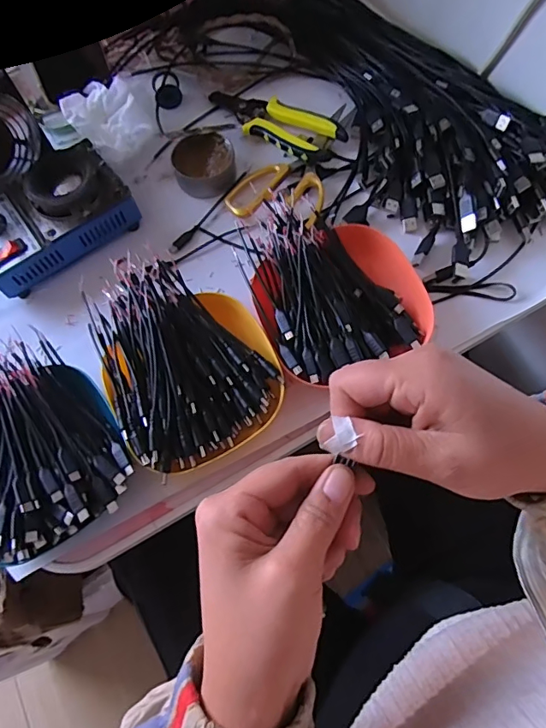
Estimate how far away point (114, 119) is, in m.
0.49
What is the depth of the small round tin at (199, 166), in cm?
50.2
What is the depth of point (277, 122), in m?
0.51
